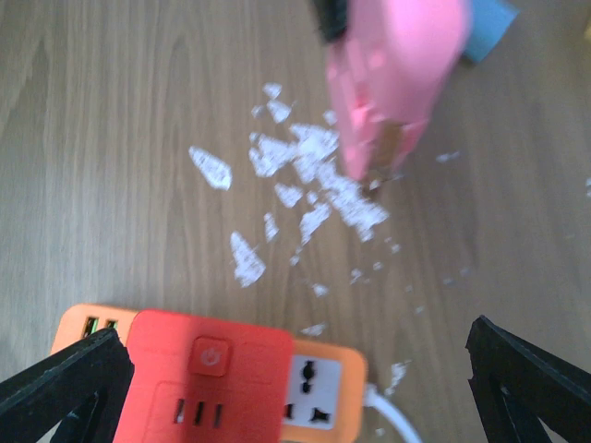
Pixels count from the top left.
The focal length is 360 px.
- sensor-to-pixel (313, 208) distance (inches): 9.5
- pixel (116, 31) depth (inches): 10.0
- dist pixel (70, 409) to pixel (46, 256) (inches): 6.8
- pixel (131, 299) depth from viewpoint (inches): 8.4
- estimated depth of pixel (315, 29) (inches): 10.9
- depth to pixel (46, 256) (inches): 8.3
